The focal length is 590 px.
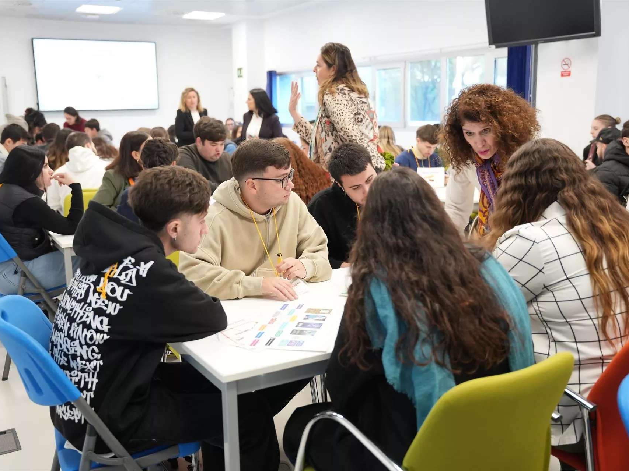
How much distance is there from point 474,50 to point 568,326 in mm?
6747

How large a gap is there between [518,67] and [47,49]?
8.81 metres

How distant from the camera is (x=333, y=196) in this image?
9.25ft

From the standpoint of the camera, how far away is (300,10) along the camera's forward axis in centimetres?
1049

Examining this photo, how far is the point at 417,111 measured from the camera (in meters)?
8.87

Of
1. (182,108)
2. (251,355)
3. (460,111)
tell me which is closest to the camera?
(251,355)

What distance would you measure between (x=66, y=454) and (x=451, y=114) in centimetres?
208

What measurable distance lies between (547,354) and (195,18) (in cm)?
1109

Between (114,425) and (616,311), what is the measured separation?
1369 mm

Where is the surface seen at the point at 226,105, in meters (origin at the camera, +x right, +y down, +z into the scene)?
(-1.98, -2.92, 13.25)

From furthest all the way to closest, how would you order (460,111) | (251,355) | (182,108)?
(182,108)
(460,111)
(251,355)

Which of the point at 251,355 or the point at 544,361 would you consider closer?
the point at 544,361

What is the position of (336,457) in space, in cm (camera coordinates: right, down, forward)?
(5, 54, 143)

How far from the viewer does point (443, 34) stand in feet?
26.1

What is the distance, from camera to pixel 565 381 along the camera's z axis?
1238mm

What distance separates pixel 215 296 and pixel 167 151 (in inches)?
61.2

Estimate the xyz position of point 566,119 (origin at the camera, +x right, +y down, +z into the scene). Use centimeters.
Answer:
(260, -120, 611)

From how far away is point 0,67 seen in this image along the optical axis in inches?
428

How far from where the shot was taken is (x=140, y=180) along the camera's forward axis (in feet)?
5.77

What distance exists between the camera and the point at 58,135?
5.13 meters

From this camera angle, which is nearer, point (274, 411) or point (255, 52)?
point (274, 411)

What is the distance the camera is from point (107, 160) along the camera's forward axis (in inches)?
210

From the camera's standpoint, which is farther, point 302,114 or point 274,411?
point 302,114
